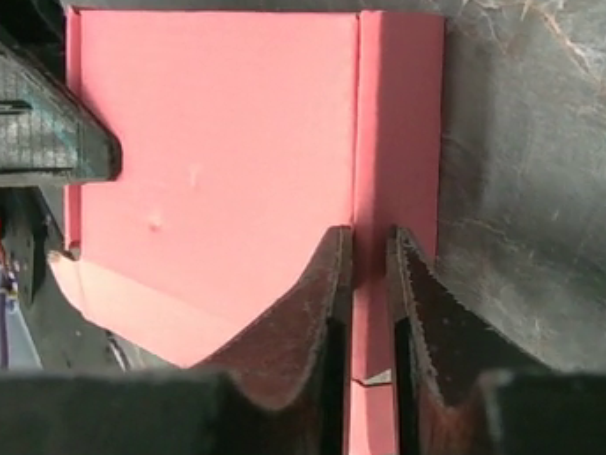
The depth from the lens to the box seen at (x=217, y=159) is 179 millimetres.
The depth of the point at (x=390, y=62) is 137 millimetres.
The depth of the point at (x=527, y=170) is 138 millimetres.
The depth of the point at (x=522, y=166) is 139 millimetres.
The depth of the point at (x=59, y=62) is 248 millimetres.
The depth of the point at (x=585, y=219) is 128 millimetres.
